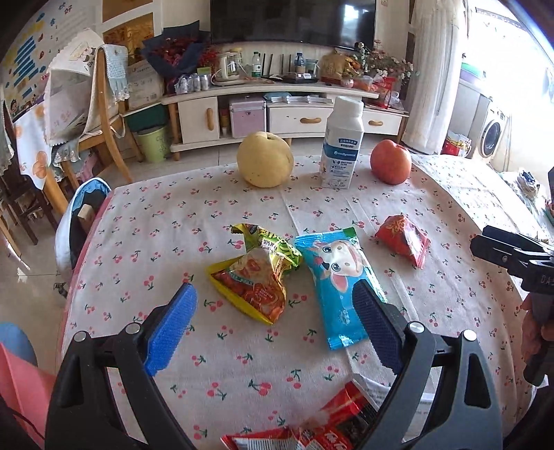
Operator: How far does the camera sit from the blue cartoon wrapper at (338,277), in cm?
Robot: 18.0 cm
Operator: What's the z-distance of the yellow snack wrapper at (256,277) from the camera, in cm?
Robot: 17.5 cm
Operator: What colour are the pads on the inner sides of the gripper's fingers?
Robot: The pads are bright blue.
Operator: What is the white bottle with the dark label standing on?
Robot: The patterned tablecloth
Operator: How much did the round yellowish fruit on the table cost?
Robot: Can't tell from the photo
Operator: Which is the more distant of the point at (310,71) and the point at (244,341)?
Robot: the point at (310,71)
